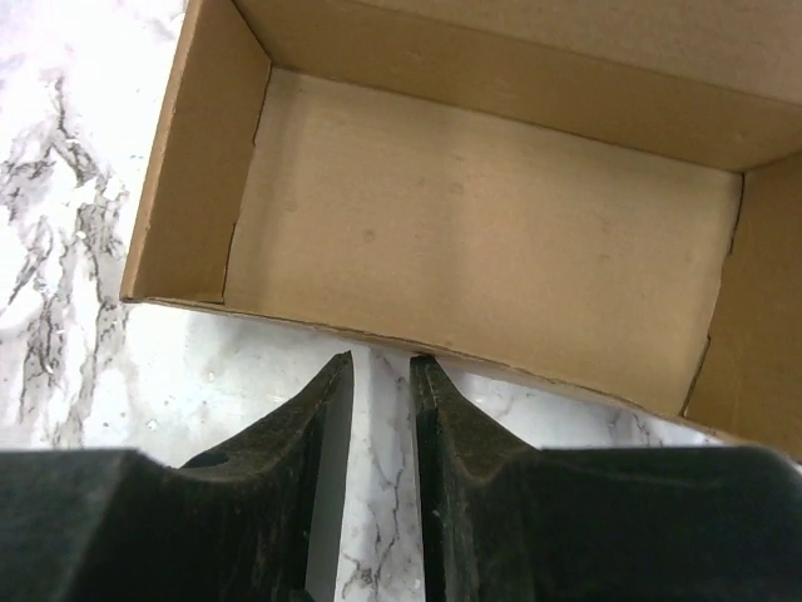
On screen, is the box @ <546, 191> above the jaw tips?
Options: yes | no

yes

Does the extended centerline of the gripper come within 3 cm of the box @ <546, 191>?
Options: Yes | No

No

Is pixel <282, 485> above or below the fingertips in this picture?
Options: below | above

below

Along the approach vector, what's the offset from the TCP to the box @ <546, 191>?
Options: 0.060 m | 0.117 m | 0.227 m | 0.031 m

0.060 m

